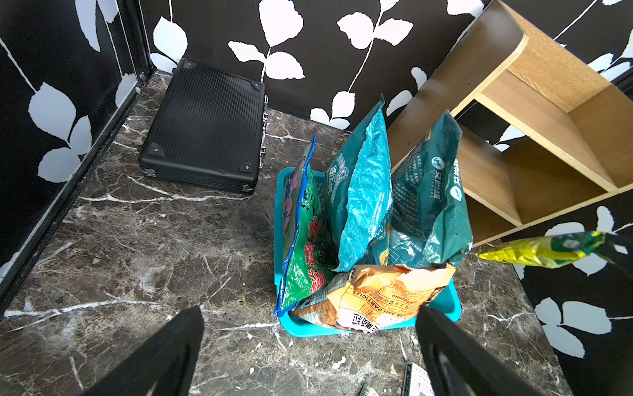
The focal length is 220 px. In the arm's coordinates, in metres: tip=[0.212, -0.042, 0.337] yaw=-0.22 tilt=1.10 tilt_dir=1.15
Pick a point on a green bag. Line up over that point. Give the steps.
Green bag: pixel (434, 176)
Going straight down, the gripper lands at: (235, 344)
Gap right in the picture ≈ 0.204 m
Gap up in the picture ≈ 0.173 m
Picture right, in the arm's axes = (cos(yaw), sin(yaw)) = (cos(-0.22), sin(-0.22)) = (0.976, -0.218)
Picture up, in the arm's axes = (-sin(yaw), cos(yaw)) = (0.218, 0.976)
Move = gap right × picture right + gap up × picture up = 0.204 × (0.976, -0.218) + 0.173 × (0.218, 0.976) = (0.237, 0.124) m
Target = tip + move = (0.212, -0.042) + (0.237, 0.124) = (0.449, 0.082) m
Distance to move = √(0.237² + 0.124²) = 0.267 m
Lined up before the move (within 0.02 m)? 0.267 ≥ 0.02, so no
